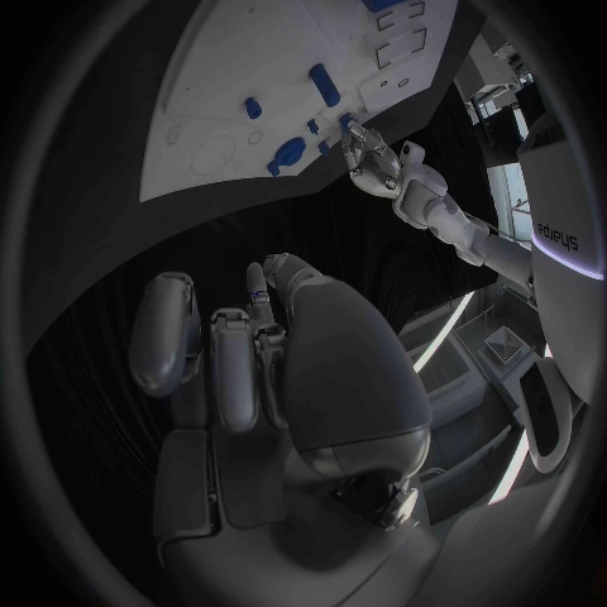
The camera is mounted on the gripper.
Given the surface at (x=158, y=225) and the surface at (x=285, y=175), return the one farther from the camera.
a) the surface at (x=285, y=175) b) the surface at (x=158, y=225)
Answer: a) the surface at (x=285, y=175)
Given the surface at (x=175, y=138) and the surface at (x=195, y=148), return the one farther from the camera.
a) the surface at (x=195, y=148) b) the surface at (x=175, y=138)
Answer: a) the surface at (x=195, y=148)
Could you estimate how far the surface at (x=210, y=178) is from the camera?
a) 0.202 meters b) 0.400 meters c) 0.792 meters d) 0.102 meters
Answer: a) 0.202 meters
Tell me the distance between the surface at (x=210, y=178) and the surface at (x=176, y=196).
a) 0.036 meters b) 0.053 meters c) 0.079 meters d) 0.024 meters
Answer: b) 0.053 meters
From the viewpoint of this shot, is the surface at (x=176, y=196) under 0.4 meters away?
a) No b) Yes
Answer: b) Yes
Let me know the depth of the surface at (x=302, y=119).
a) 0.059 meters b) 0.106 meters c) 0.033 meters d) 0.192 meters
Answer: d) 0.192 meters
Kindly provide the distance between the surface at (x=302, y=119) and the surface at (x=195, y=148).
a) 0.075 meters b) 0.152 meters
Answer: b) 0.152 meters
Estimate the true distance between the surface at (x=285, y=175) and the surface at (x=158, y=225).
a) 0.809 meters b) 0.271 meters c) 1.397 meters d) 0.468 meters
Answer: b) 0.271 meters
